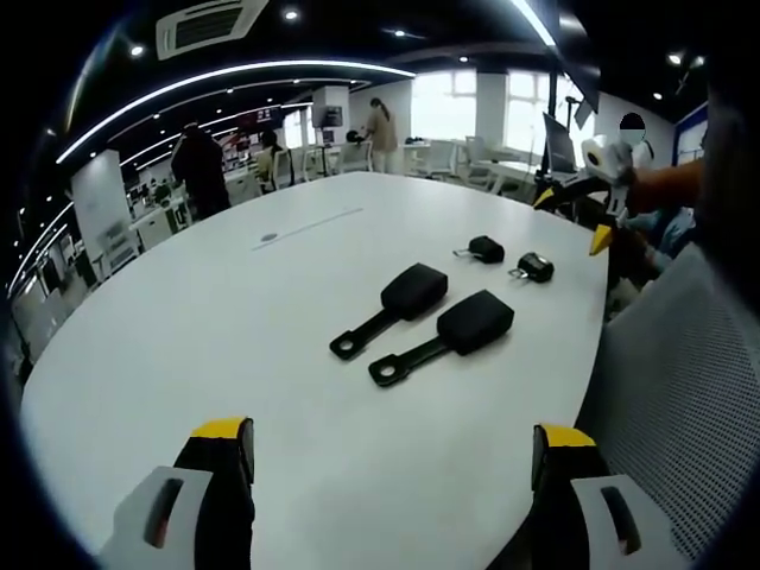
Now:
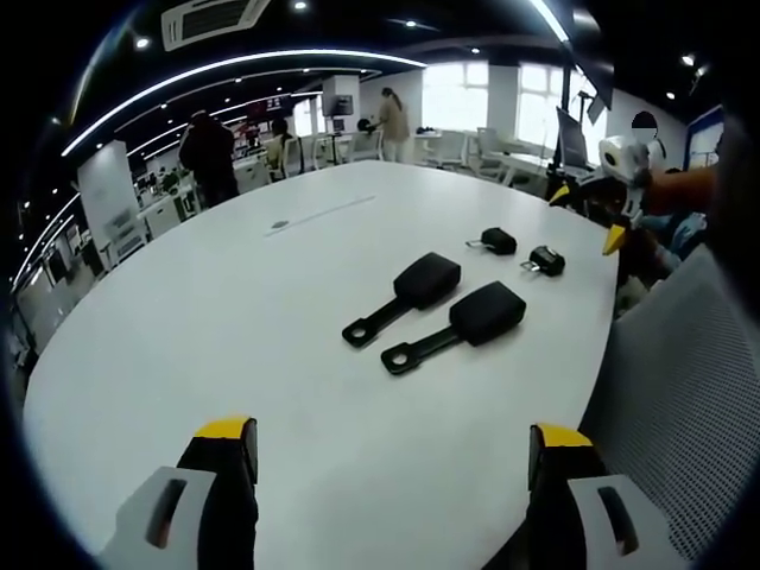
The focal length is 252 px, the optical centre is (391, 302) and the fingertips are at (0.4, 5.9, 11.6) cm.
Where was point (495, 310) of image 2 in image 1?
[483, 319]
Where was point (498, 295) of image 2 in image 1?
[486, 303]
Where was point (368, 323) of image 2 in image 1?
[356, 336]
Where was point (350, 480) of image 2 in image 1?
[343, 488]
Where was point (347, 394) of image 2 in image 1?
[336, 405]
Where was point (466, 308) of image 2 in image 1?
[453, 317]
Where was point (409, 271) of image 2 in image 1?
[395, 282]
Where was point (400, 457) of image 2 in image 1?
[391, 466]
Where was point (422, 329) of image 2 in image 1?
[409, 340]
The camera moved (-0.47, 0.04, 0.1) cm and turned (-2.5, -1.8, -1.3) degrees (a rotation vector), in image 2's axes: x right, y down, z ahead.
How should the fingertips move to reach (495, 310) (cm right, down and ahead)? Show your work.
Match in image 1: (483, 319)
Lens distortion: small
Without the rotation = (483, 319) rotated by (2.5, 1.8, 1.3) degrees = (492, 310)
Disparity in x = 492 - 495 = -3 px, too small to triangulate
Estimated depth ~ 23.4 cm
Right of the camera ~ 10.3 cm
Down from the camera ~ 0.8 cm
From the fingertips = (right, down, depth) - fingertips = (10.3, 0.8, 23.4) - (0.4, 5.9, 11.6) = (9.9, -5.1, 11.8) cm
Between the fingers? no
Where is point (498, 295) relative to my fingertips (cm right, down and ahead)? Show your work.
Match in image 1: (486, 303)
Lens distortion: small
Without the rotation = (486, 303) rotated by (2.5, 1.8, 1.3) degrees = (495, 294)
Disparity in x = 495 - 498 = -3 px, too small to triangulate
Estimated depth ~ 24.7 cm
Right of the camera ~ 11.1 cm
Down from the camera ~ -0.8 cm
From the fingertips = (right, down, depth) - fingertips = (11.1, -0.8, 24.7) - (0.4, 5.9, 11.6) = (10.7, -6.7, 13.1) cm
Between the fingers? no
